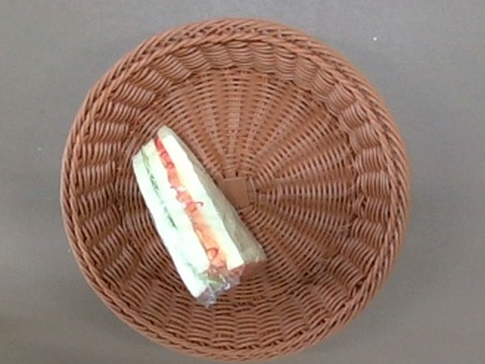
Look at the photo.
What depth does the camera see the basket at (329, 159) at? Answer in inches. roughly 20.1 inches
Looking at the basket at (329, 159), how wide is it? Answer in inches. roughly 11.4 inches
